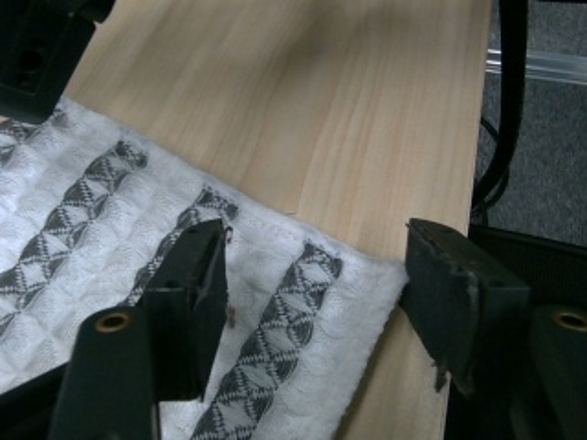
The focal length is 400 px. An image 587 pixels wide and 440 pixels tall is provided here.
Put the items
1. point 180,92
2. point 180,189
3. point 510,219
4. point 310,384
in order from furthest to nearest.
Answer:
1. point 510,219
2. point 180,92
3. point 180,189
4. point 310,384

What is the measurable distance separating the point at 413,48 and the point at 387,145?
0.046 meters

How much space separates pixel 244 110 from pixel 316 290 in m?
0.071

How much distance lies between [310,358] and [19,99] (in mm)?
99

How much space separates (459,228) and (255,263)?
0.060 m

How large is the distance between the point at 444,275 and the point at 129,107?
125 mm

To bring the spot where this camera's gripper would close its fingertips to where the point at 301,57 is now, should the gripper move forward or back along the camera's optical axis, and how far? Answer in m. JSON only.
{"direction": "forward", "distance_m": 0.038}

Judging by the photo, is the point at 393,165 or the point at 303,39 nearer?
the point at 393,165

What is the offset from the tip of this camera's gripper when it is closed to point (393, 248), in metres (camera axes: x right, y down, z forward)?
(0.021, 0.002, 0.002)

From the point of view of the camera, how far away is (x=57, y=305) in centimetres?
10.7

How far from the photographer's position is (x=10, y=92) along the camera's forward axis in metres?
0.097

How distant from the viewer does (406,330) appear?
0.105 metres

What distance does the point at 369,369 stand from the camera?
10.1 cm

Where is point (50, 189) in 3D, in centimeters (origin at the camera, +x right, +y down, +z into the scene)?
(-7.5, -0.9, 12.0)

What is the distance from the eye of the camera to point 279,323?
103mm

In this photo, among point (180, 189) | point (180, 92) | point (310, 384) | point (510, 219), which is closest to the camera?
point (310, 384)

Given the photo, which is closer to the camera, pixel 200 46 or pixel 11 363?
pixel 11 363

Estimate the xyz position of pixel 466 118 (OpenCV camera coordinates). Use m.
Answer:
(0.058, -0.034, 0.133)

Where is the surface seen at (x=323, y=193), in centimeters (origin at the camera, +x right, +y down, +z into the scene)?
(0.9, -0.8, 12.4)

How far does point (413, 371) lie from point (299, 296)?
1.34 inches

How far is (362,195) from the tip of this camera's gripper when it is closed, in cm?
2.2

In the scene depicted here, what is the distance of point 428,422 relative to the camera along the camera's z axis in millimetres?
95

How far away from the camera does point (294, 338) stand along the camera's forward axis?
101 millimetres

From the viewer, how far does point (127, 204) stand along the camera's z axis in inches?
4.68

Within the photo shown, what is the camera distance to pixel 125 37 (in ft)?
0.534

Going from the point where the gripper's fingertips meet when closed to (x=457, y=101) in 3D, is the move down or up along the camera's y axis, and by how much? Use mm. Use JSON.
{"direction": "up", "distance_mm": 47}
